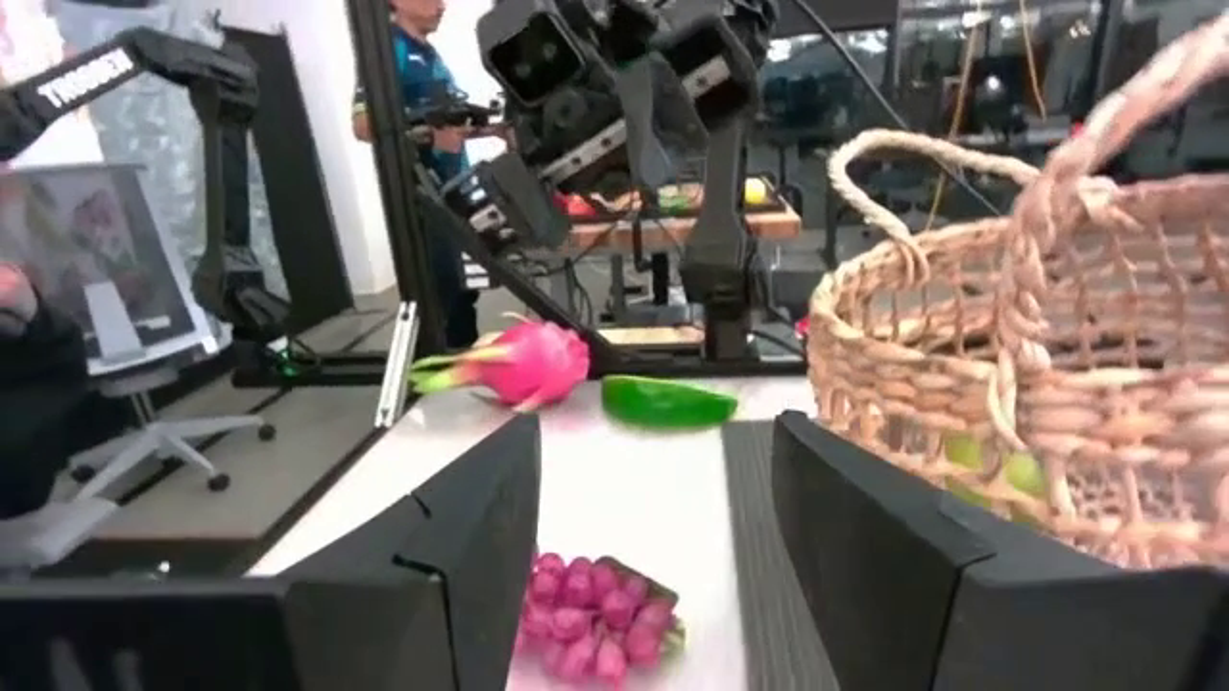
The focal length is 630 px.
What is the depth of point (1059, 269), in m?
0.407
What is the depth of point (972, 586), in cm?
5.6
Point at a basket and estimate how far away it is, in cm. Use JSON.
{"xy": [1078, 336], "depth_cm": 42.8}
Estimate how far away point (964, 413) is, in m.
0.226
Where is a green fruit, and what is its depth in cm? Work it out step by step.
Position in the image: (659, 404)
Edge pixels: (602, 396), (733, 414)
Apparent size = √((733 - 602)² + (414 - 396)²) = 132 px
True size ≈ 13.6 cm
Depth = focal length × true size / apparent size = 630 × 13.6 / 132 = 64.9 cm
